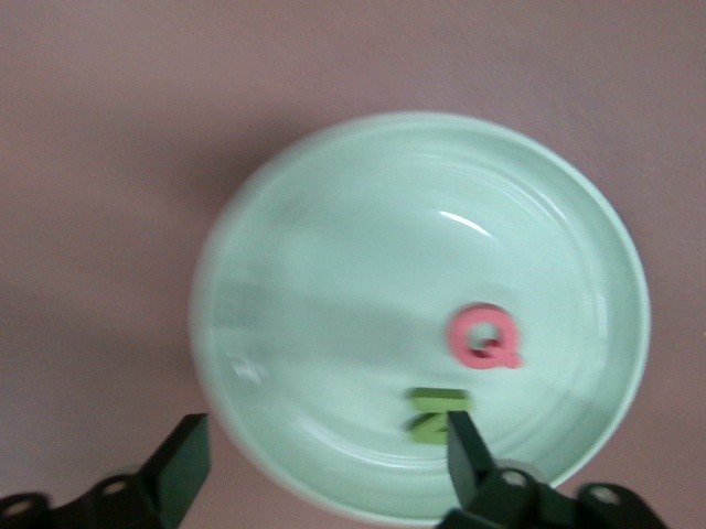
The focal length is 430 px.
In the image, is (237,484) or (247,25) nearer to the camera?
(247,25)

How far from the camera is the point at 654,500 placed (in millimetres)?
227

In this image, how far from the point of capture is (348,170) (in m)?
0.187

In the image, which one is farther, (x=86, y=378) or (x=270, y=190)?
(x=86, y=378)

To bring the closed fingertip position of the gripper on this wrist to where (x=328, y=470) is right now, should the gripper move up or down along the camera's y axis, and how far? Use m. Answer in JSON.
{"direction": "down", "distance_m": 0.047}

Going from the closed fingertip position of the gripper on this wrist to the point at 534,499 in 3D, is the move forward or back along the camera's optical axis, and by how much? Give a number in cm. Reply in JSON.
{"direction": "back", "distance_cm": 6.6}

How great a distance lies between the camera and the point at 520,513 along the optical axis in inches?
3.67

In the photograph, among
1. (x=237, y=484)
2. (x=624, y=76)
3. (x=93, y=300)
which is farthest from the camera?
(x=237, y=484)

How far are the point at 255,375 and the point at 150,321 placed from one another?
6.5 cm

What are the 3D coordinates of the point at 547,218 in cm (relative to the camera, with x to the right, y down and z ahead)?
(8.4, -2.1, 18.7)

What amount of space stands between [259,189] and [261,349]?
3.29 inches

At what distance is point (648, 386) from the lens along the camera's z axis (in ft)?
0.690

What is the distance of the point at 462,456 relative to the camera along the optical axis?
4.85 inches

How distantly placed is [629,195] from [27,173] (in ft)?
0.940

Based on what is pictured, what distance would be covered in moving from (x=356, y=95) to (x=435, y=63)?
36 mm

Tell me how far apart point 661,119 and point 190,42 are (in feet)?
0.676

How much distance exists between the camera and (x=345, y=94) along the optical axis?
18.8cm

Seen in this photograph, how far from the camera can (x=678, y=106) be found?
6.95 inches

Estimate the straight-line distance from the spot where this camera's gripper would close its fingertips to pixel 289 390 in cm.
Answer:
6.2

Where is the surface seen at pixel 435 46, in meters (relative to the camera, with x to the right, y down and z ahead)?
(0.034, -0.093, 0.179)

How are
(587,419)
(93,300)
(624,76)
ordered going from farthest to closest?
(93,300)
(587,419)
(624,76)

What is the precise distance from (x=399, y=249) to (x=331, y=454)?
11.5 cm

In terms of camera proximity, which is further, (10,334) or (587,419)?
(10,334)

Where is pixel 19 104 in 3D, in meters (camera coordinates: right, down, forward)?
(-0.160, -0.077, 0.202)

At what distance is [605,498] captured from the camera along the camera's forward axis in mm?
94

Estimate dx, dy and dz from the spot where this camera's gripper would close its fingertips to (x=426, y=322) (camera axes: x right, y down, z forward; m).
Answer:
(0.045, -0.032, 0.044)

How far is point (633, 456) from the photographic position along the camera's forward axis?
221 mm
